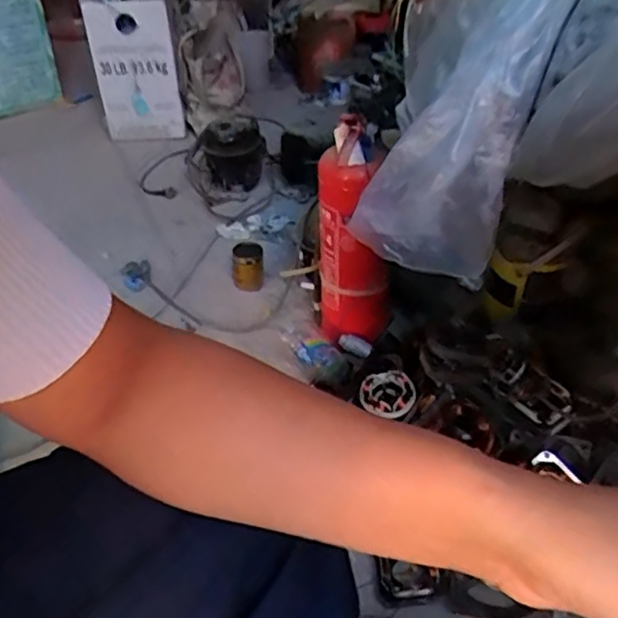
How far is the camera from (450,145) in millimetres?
562

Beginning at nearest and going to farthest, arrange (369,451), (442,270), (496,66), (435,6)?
(369,451), (496,66), (442,270), (435,6)

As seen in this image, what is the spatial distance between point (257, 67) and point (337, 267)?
160.3 centimetres

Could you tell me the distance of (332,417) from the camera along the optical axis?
0.907 ft

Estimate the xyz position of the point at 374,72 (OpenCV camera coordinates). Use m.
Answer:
(0.200, -0.727, 1.911)

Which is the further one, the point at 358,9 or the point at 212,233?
the point at 358,9

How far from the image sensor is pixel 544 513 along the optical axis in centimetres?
22.6

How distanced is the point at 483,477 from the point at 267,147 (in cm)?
151.4

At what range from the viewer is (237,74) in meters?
1.805

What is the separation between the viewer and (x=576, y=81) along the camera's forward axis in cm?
46.2

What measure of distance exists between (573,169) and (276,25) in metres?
2.134

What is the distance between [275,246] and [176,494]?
1133mm

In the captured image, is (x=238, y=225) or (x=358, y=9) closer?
(x=238, y=225)

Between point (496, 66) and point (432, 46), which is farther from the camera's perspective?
point (432, 46)

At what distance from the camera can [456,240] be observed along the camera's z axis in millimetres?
616

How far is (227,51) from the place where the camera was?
1.693 metres

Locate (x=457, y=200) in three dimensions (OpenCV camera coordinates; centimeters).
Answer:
(13.6, -9.9, 56.6)

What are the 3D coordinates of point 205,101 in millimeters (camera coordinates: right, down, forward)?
(-289, -581, 1739)

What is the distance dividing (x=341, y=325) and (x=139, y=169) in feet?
3.366

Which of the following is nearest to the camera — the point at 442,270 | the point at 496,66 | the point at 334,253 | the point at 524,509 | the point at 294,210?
the point at 524,509

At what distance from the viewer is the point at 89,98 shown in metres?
1.910

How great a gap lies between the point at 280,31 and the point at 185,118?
714mm

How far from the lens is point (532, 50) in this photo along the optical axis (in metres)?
0.534
